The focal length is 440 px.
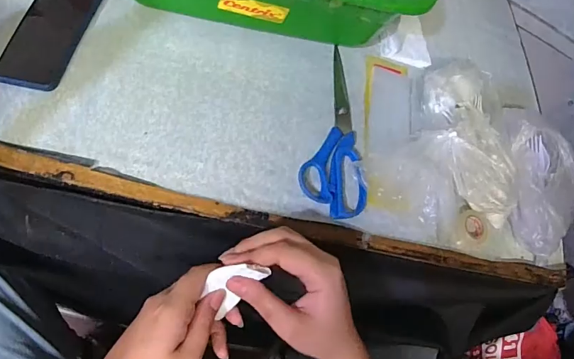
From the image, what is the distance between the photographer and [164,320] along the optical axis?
0.29 m

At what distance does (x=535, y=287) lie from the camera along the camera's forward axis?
0.48 metres

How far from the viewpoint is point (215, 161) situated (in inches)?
16.41

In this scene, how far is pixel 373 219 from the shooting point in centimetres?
44.2

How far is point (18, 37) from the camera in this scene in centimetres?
46.2

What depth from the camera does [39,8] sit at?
516mm

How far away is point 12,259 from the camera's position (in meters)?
0.47

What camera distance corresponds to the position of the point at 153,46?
0.45 m

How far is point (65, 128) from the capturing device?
1.259 feet

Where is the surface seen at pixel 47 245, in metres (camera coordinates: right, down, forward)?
(-0.285, 0.077, 0.460)
